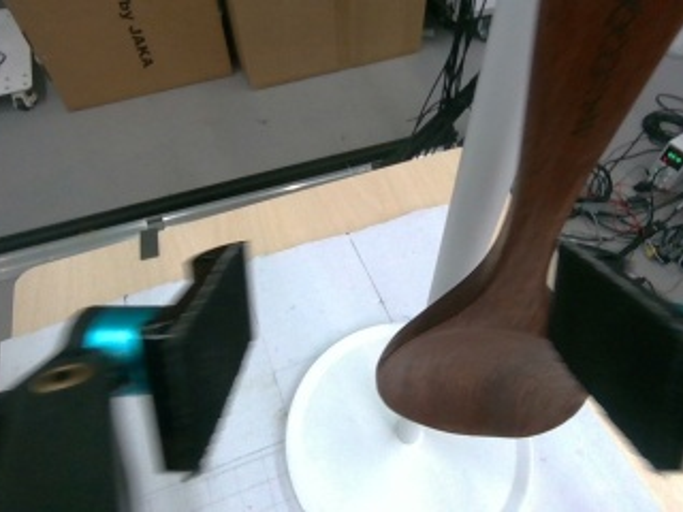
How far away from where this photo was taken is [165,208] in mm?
1387

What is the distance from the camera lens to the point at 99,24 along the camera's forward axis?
4.938 feet

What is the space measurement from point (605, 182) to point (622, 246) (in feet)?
0.727

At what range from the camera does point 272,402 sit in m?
0.423

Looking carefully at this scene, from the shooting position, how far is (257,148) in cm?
154.4

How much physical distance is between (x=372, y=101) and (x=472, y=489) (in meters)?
1.519

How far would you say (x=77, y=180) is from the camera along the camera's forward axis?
4.832 feet

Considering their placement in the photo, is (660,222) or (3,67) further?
(3,67)

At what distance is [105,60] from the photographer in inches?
62.66

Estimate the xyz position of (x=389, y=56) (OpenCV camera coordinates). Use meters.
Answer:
(0.195, -0.809, 1.871)

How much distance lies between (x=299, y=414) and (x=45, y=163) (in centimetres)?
151.9

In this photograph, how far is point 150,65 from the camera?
65.37 inches

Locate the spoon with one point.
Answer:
(530, 265)

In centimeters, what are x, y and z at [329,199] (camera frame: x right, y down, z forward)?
(-1.5, -7.2, 58.9)

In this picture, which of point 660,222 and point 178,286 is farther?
point 660,222

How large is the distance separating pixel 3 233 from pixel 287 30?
1.107 metres

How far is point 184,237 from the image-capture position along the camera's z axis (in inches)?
21.99
